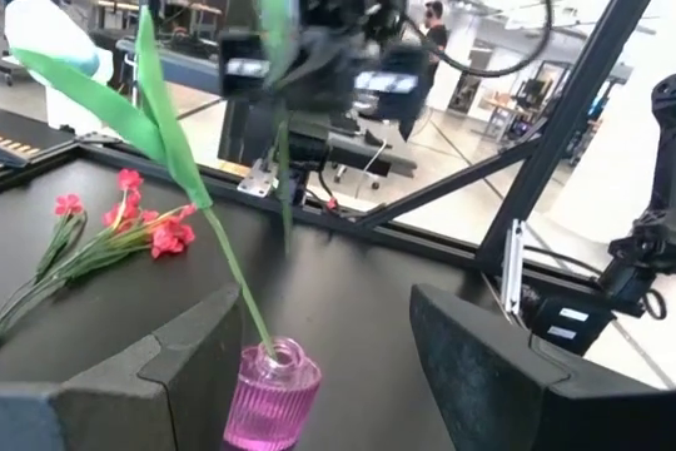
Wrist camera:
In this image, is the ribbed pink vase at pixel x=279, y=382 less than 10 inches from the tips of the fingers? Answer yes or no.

yes

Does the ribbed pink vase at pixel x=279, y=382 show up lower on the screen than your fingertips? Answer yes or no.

yes

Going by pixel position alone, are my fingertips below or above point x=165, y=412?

above

